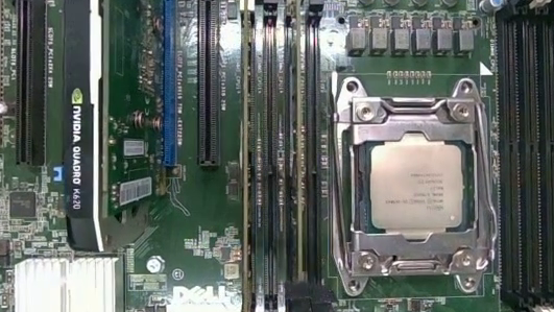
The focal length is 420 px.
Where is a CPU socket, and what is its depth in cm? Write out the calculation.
Pixel: (416, 215)
Opposite edges: (413, 98), (413, 274)
Apparent size = 274 − 98 = 176 px
True size ≈ 8.3 cm
Depth = focal length × true size / apparent size = 420 × 8.3 / 176 = 19.8 cm
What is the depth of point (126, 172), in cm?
13.8
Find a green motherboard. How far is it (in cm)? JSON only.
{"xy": [177, 159], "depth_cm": 19.4}
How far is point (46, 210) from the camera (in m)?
0.191
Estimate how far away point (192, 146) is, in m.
0.194
